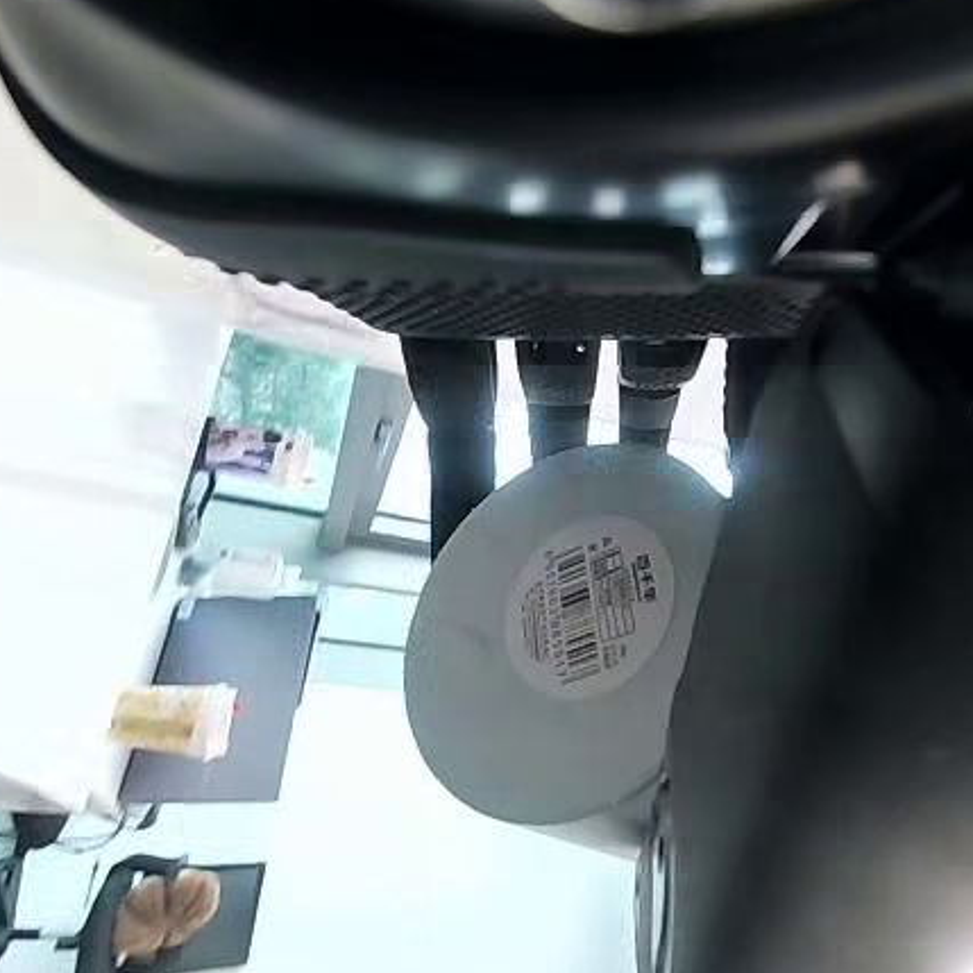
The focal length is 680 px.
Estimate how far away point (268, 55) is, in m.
0.04
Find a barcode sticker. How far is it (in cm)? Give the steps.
Location: (588, 611)
Edge pixels: (589, 520), (589, 697)
Span in pixels = 697 − 520 = 177 px
Actual span ≈ 3.1 cm
Depth = focal length × actual span ÷ span in pixels = 680 × 3.1 ÷ 177 = 11.9 cm
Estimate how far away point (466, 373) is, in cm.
12.7
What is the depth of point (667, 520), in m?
0.12
